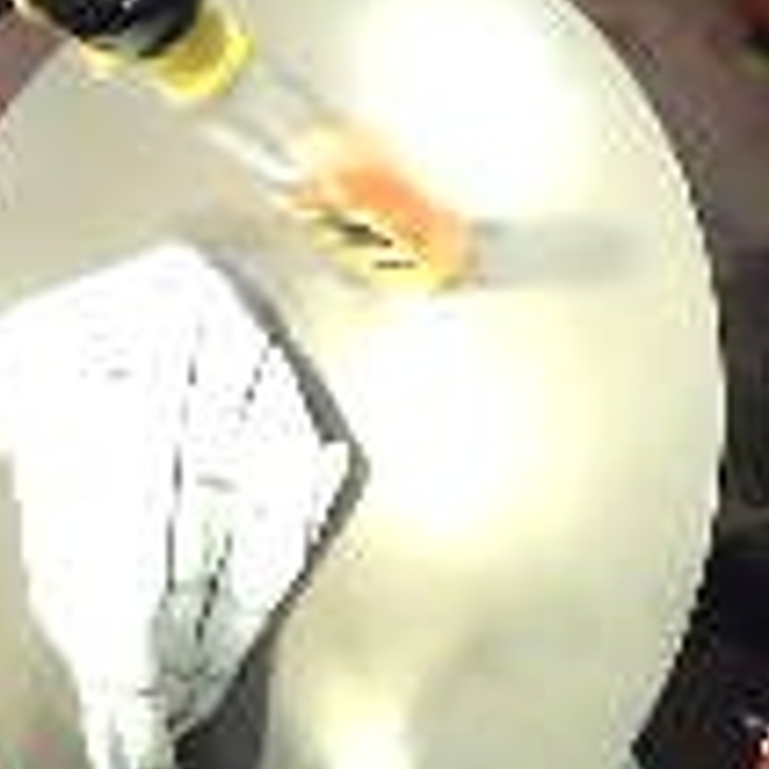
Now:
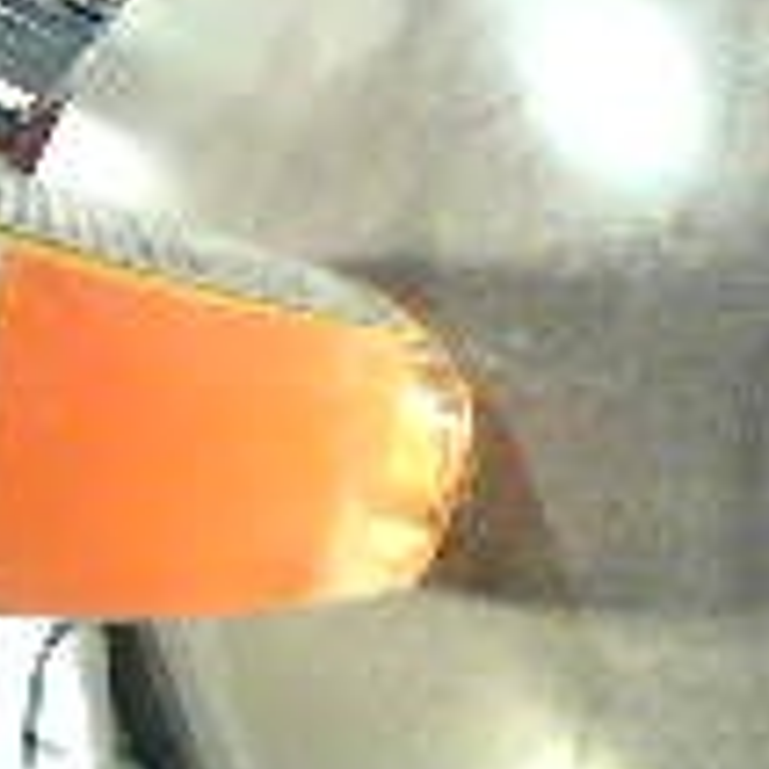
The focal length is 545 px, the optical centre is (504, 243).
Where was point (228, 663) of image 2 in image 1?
[362, 344]
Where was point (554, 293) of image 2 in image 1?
[491, 226]
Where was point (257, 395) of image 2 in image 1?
[450, 230]
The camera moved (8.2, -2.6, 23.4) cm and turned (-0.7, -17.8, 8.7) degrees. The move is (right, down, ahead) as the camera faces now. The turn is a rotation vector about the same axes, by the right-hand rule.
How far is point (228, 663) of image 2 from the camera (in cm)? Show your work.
In image 1: (362, 344)
Lens distortion: too large to triangulate
Depth ~ 8.6 cm
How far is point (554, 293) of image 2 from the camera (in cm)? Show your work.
In image 1: (491, 226)
Lens distortion: small
With the camera's turn undone = (491, 226) rotated by (0.7, 17.8, -8.7) degrees = (661, 207)
Shift in x = 661 - 554 = 107 px
Pixels from centre = 661 - 504 = 157 px
Depth = (focal length * move right - pixels from centre * move ahead) / shift = (545 * 8.2 - 157 * 23.4) / 107 = (4469 - 3673.8) / 107 = 795.2 / 107 = 7.4 cm
